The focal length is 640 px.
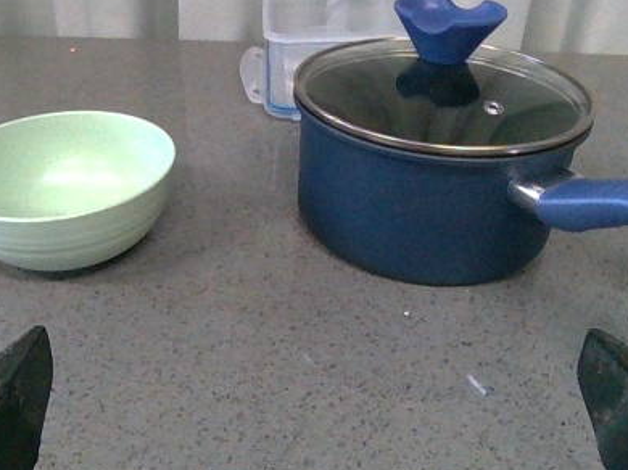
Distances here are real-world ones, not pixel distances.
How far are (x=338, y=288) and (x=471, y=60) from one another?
167 millimetres

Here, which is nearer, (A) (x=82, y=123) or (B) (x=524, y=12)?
(A) (x=82, y=123)

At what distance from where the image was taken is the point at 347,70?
0.394 meters

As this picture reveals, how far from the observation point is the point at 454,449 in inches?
10.84

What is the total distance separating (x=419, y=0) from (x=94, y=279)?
0.244 m

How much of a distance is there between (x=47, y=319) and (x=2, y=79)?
388 mm

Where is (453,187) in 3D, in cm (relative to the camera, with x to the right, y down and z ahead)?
(6.7, -2.4, 32.1)

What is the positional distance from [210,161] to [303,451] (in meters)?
0.266

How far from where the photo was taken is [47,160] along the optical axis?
0.408 metres

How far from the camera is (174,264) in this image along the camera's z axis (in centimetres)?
36.8

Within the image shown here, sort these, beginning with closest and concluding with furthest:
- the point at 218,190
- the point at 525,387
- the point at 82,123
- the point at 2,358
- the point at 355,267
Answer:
the point at 2,358 < the point at 525,387 < the point at 355,267 < the point at 82,123 < the point at 218,190

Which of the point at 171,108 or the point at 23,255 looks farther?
the point at 171,108

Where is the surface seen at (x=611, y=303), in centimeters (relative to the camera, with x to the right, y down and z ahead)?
(15.9, 3.6, 36.4)

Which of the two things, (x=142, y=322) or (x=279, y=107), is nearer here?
(x=142, y=322)

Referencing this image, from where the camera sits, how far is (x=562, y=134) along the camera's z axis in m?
0.330

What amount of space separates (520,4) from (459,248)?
467 millimetres

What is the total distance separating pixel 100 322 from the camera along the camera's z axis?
0.324 meters

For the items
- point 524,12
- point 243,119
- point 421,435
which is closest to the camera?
point 421,435

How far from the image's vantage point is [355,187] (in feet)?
1.122

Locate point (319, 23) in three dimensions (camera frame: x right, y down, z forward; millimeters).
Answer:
(6, -241, 722)

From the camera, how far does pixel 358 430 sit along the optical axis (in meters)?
0.280

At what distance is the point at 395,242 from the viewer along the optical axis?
35.0cm

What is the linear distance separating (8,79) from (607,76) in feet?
1.994
